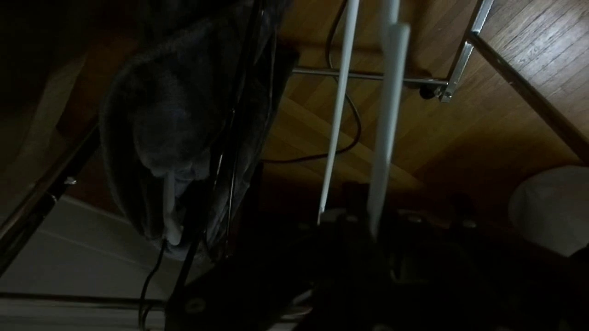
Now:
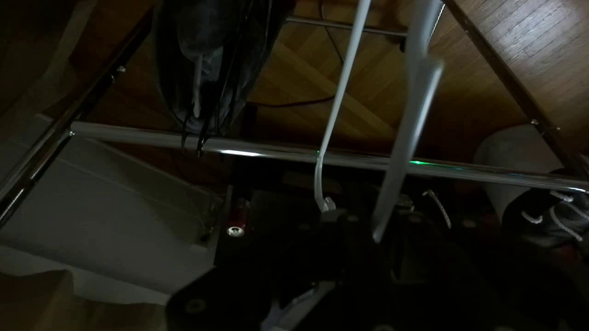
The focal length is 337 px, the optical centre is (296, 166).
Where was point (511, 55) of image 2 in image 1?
[547, 93]
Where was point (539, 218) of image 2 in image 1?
out of view
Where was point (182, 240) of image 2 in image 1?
hidden
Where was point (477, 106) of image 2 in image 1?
[511, 150]
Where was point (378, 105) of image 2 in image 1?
[397, 155]
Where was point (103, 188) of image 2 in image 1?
[97, 261]
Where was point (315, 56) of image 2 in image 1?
[324, 108]
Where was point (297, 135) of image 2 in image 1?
[308, 190]
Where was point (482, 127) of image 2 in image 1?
[517, 171]
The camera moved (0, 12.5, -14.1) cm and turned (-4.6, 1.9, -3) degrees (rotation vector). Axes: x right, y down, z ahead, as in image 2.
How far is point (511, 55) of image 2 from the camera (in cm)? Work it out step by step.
In image 1: (547, 93)
Lens distortion: small
Without the rotation = (547, 93) rotated by (4.6, -1.9, 3) degrees = (539, 79)
Shift in x = 539 - 511 = 28 px
Pixels from centre = 539 - 296 = 243 px
Depth = (focal length * move right - pixels from centre * move ahead) / shift = (337 * 0 - 243 * (-14.1)) / 28 = (0 - (-3426.3)) / 28 = 3426.3 / 28 = 122.4 cm
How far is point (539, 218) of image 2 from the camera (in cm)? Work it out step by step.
In image 1: out of view, so can't triangulate
Depth: about 116.0 cm
